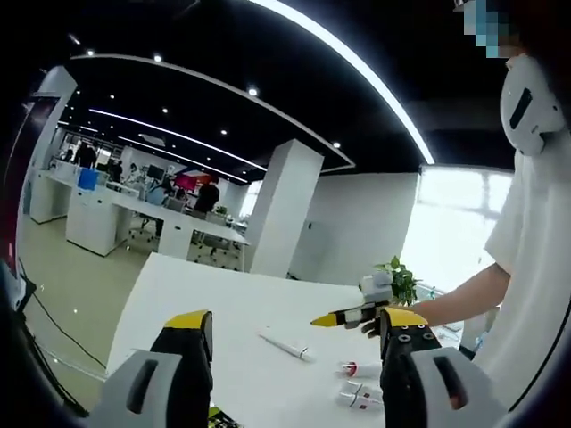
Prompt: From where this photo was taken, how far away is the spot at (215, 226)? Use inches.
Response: 115.7 in.

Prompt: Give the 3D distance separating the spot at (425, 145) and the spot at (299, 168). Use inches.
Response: 76.9 in.

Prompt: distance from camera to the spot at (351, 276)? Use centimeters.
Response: 292.6 cm.

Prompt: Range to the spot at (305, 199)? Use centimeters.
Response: 313.4 cm.

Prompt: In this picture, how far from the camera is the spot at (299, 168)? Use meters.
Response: 2.976 m.

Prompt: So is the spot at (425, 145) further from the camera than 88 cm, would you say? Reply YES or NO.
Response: YES.

